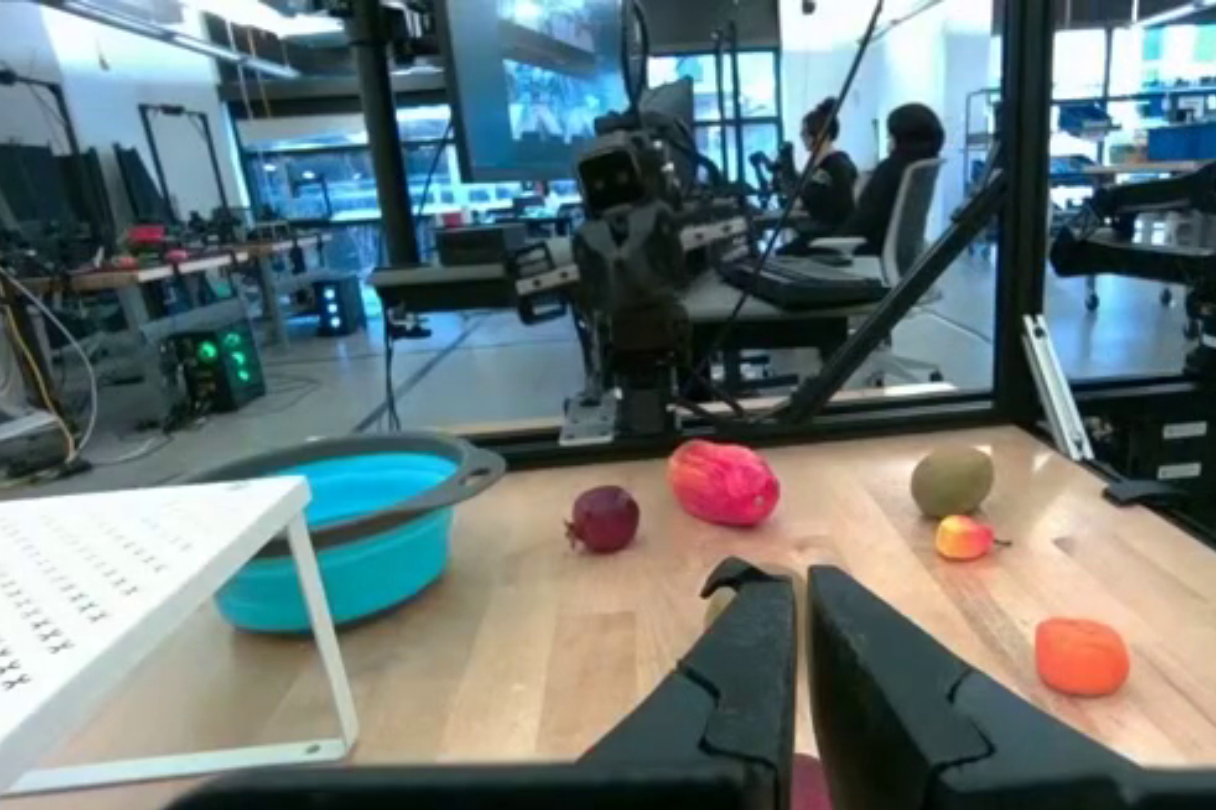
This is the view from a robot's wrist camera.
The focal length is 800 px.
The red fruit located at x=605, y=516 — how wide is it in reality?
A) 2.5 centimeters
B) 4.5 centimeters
B
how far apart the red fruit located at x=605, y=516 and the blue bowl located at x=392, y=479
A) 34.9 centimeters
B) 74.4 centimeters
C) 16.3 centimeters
C
